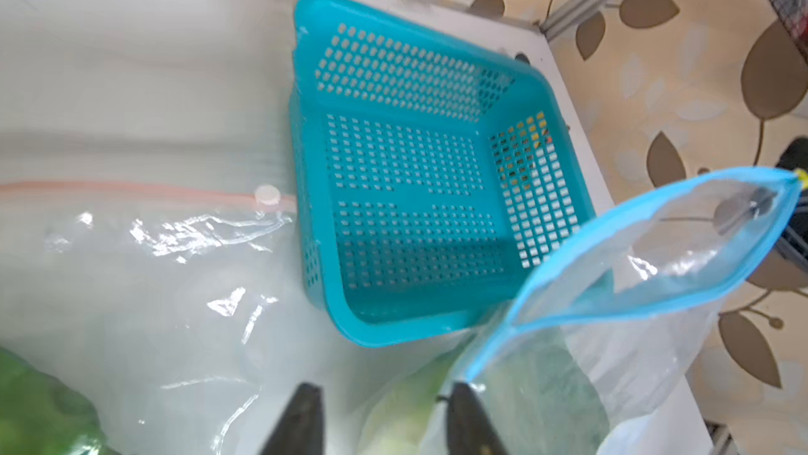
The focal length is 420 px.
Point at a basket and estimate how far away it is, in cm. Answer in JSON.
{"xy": [443, 194], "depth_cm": 49.6}
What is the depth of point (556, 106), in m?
0.521
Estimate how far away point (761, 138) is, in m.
0.648
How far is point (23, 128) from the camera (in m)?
0.284
